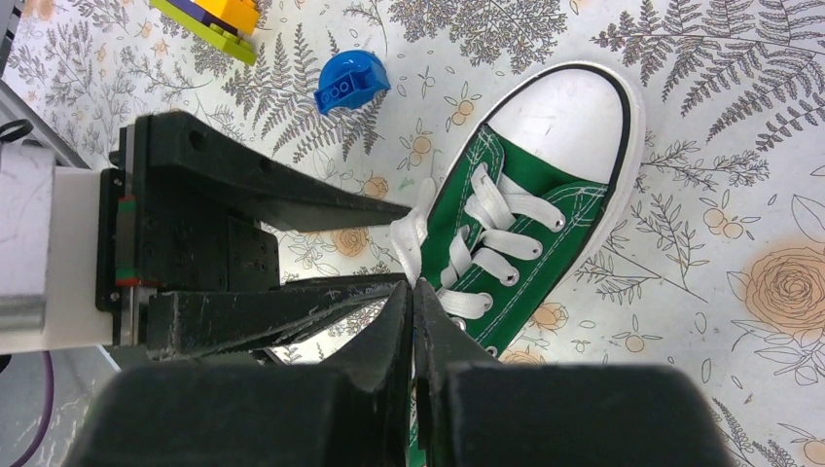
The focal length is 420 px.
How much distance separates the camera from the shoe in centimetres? roughly 20.0 centimeters
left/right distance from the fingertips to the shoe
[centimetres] right 5.1 centimeters
